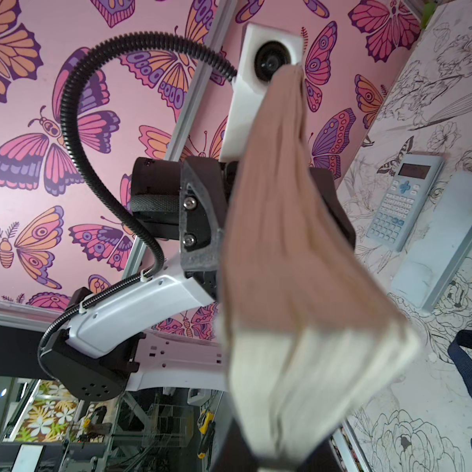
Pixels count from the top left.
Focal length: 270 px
- I'm about to grab the calculator. How wide is it? A rough figure will do.
- The width across the calculator works out to 0.07 metres.
- Determine whether the pale blue case or the calculator is closer to the camera.
- Out of the pale blue case and the calculator, closest to the camera is the pale blue case.
